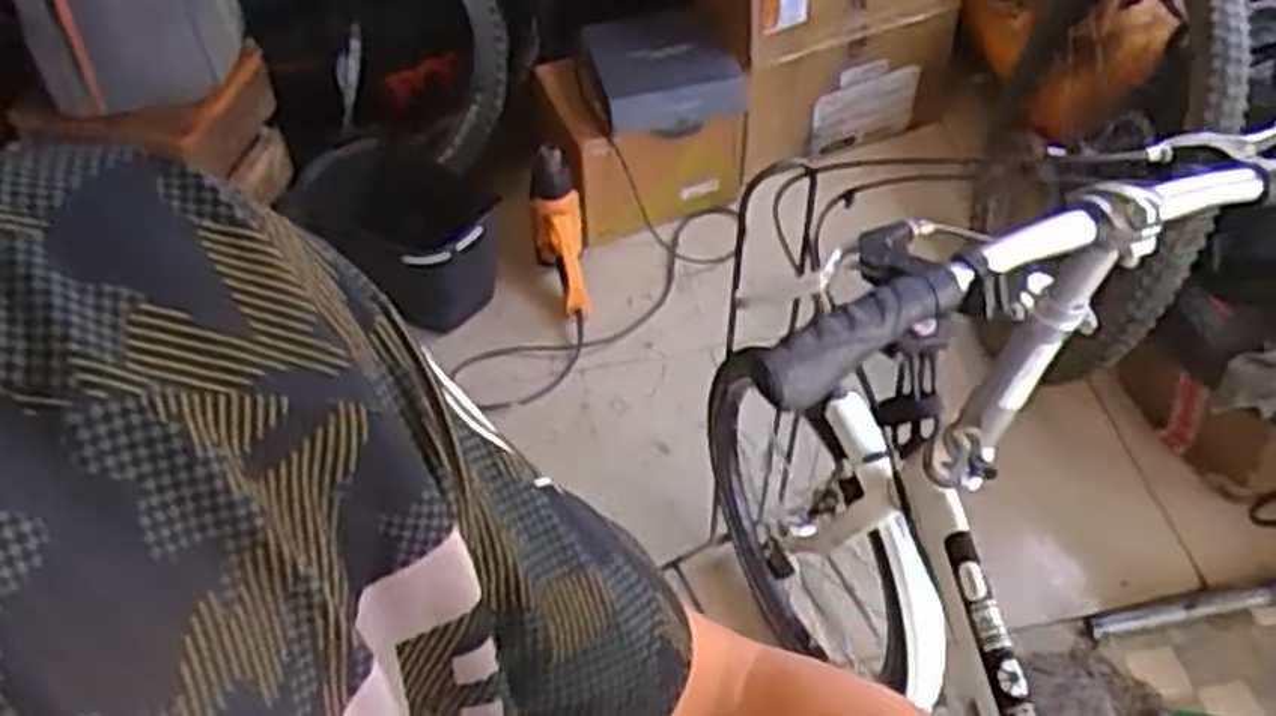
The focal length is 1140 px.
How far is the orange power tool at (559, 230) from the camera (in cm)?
194.9
